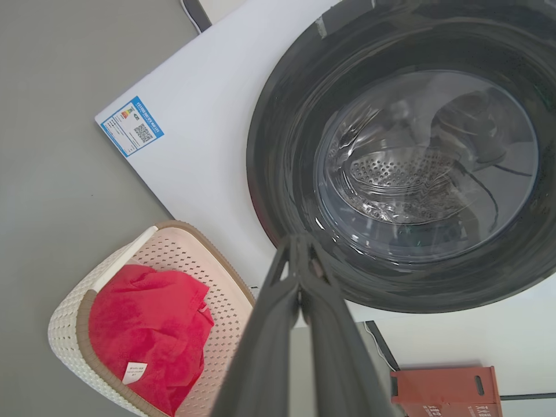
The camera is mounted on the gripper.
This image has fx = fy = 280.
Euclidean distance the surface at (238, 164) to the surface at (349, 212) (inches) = 8.4
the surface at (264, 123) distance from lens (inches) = 16.2
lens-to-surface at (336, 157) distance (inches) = 18.2
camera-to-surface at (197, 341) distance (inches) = 20.3
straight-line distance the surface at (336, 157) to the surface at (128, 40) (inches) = 24.4
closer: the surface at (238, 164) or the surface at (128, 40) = surface at (238, 164)
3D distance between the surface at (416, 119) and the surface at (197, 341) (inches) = 20.6
